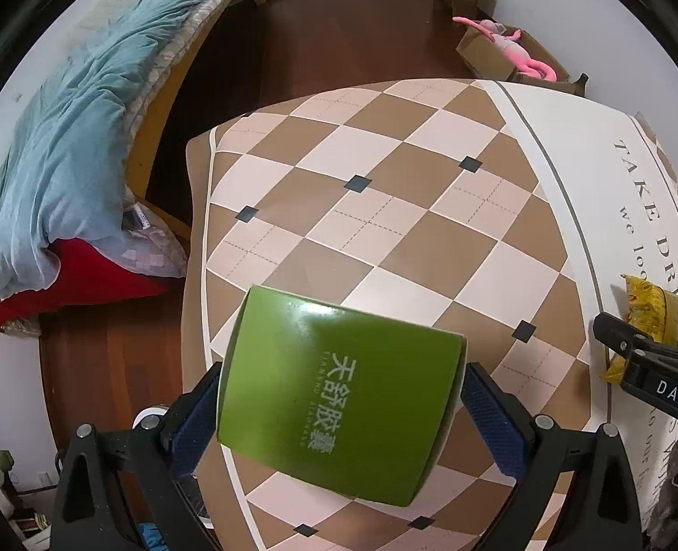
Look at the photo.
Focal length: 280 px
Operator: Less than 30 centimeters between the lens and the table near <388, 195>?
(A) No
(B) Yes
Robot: B
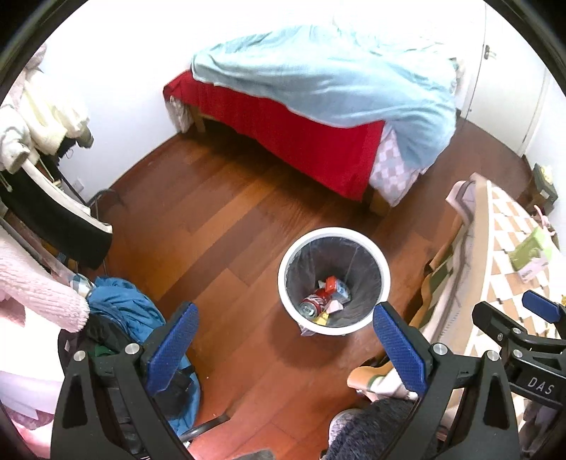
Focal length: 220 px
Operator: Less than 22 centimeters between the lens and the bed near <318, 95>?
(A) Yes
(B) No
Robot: B
